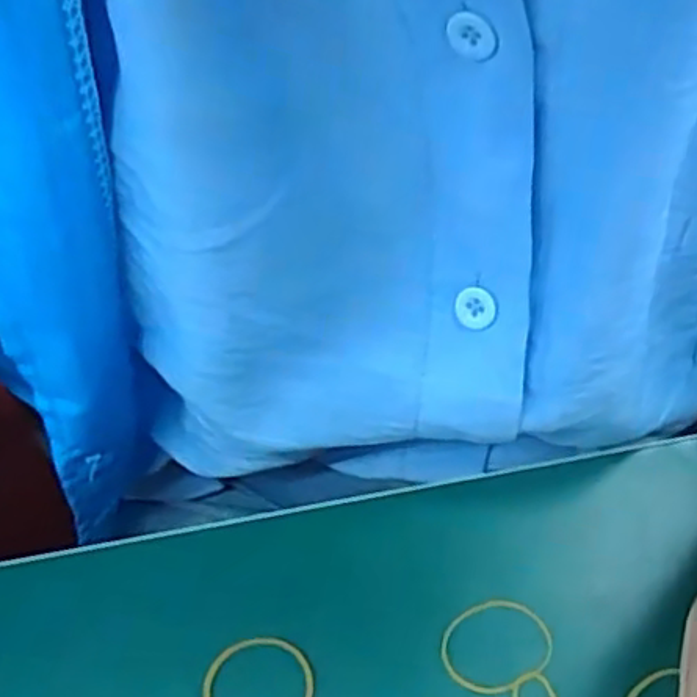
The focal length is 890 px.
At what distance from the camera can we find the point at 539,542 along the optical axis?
12.58 inches

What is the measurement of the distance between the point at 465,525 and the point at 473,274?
0.382ft

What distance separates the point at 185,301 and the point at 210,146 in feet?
0.172

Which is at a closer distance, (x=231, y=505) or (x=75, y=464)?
(x=75, y=464)

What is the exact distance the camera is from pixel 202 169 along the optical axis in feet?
0.745

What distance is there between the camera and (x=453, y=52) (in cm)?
21.9

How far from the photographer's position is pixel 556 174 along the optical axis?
0.227 metres

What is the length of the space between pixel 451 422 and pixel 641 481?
0.089m

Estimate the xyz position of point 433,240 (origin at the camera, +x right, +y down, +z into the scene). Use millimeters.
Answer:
(25, -30, 252)

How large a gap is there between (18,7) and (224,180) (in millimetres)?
55

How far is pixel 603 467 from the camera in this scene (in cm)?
31.7

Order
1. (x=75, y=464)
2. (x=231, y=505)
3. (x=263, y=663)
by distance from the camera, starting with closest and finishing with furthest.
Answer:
(x=263, y=663) → (x=75, y=464) → (x=231, y=505)

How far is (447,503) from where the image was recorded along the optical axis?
33.2cm

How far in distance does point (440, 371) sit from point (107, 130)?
110 mm

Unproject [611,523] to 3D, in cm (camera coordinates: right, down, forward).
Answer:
(9.7, 6.4, 31.1)

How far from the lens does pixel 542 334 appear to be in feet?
0.814

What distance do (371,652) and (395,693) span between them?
0.016 meters

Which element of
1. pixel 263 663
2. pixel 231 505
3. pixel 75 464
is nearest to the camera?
pixel 263 663

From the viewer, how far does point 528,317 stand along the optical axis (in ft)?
0.813

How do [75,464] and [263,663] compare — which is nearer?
[263,663]

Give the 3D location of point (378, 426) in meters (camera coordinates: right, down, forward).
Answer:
(0.010, 0.025, 0.275)

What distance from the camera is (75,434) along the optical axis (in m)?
0.323

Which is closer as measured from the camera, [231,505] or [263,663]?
[263,663]
